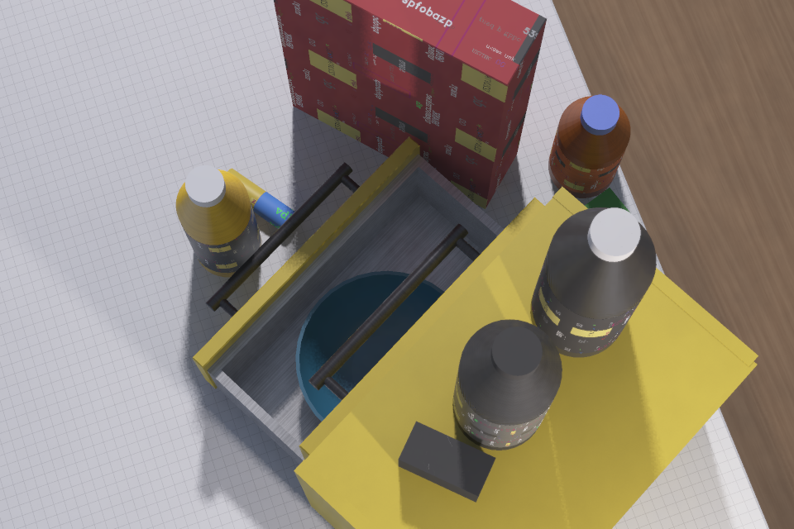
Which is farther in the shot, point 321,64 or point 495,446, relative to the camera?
point 321,64

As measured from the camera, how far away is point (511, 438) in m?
1.073

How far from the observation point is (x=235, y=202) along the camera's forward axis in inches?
49.66

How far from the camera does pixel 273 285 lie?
1.280m

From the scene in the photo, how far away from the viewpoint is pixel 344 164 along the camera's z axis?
1.350 metres

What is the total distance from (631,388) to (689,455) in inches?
9.44

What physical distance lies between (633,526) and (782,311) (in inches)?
30.27

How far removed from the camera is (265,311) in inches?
50.88

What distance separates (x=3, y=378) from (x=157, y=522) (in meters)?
0.184

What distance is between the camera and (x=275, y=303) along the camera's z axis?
1294 millimetres

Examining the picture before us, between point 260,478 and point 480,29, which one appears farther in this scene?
point 260,478

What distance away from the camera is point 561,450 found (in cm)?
112.5

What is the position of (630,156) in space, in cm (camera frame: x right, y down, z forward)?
(30.4, -14.0, 208.1)

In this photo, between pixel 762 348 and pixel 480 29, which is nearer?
pixel 480 29

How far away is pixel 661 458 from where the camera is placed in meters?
1.124

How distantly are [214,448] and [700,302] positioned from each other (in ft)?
2.867

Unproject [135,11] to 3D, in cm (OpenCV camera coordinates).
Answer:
(-23.8, -23.0, 145.4)
